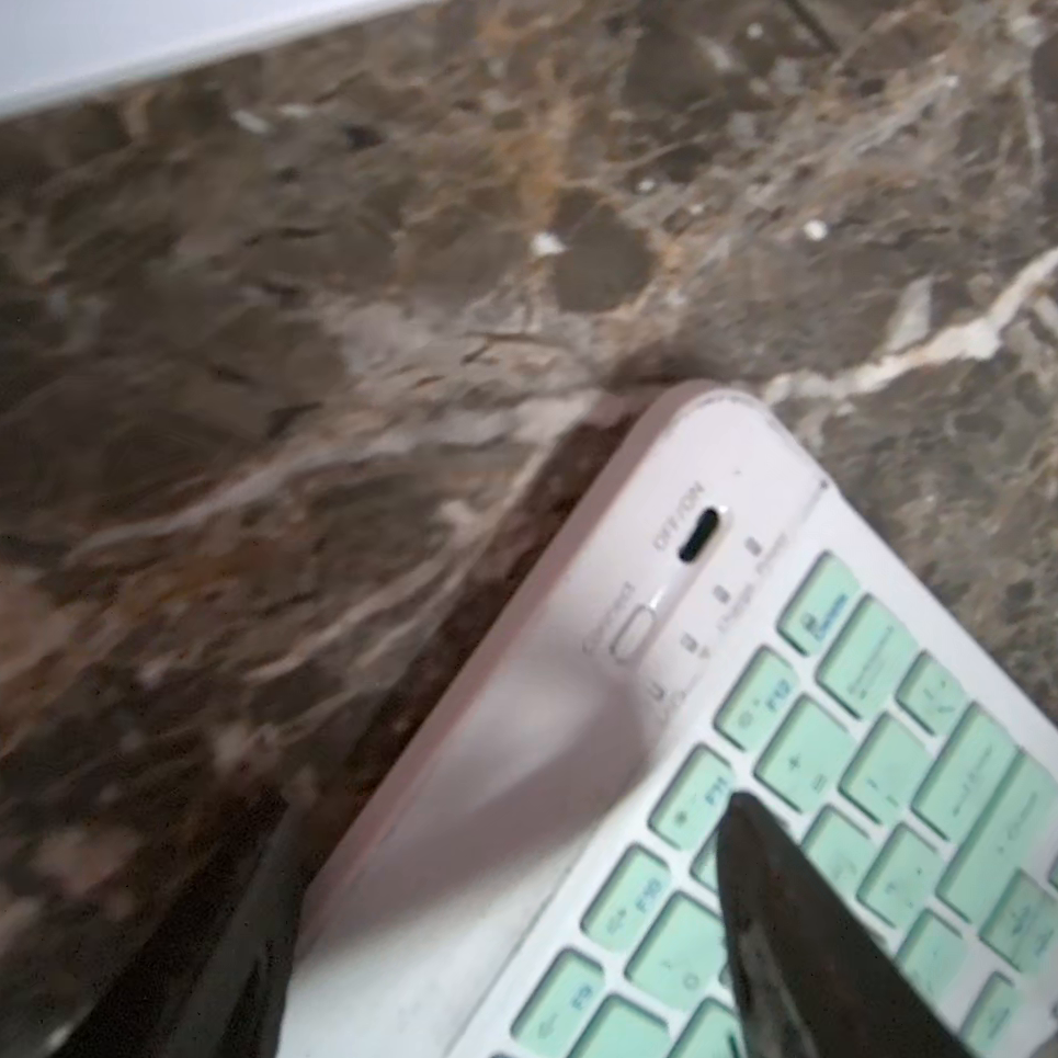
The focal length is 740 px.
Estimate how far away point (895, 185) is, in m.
0.121
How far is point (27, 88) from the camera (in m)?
0.080
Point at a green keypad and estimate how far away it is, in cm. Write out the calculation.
Location: (823, 598)
Edge pixels: (793, 645), (845, 567)
Size in pixels = sqrt((845 - 793)^2 + (645 - 567)^2) = 94 px
Actual size ≈ 1.5 cm
Depth = focal length * actual size / size in pixels = 740 * 1.5 / 94 = 11.8 cm
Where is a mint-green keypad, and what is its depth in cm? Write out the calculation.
Location: (889, 768)
Edge pixels: (863, 809), (913, 733)
Size in pixels = sqrt((913 - 863)^2 + (809 - 733)^2) = 91 px
Actual size ≈ 1.5 cm
Depth = focal length * actual size / size in pixels = 740 * 1.5 / 91 = 12.2 cm
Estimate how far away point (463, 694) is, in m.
0.101
